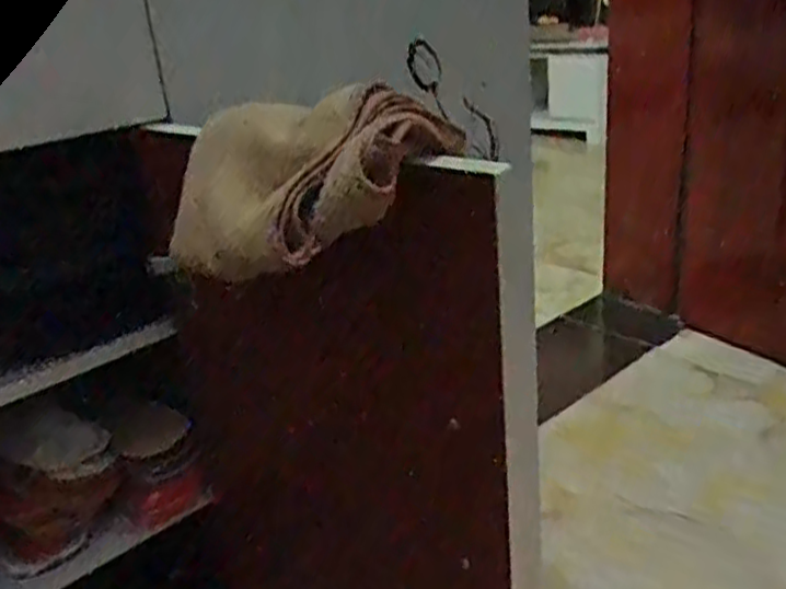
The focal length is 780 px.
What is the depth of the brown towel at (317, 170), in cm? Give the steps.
Edge pixels: (178, 208), (465, 138)
True size ≈ 15.1 cm
Size in the image = √((465 − 178)² + (208 − 138)²) = 295 px
Distance from the camera = focal length × true size / size in the image = 780 × 15.1 / 295 = 39.9 cm
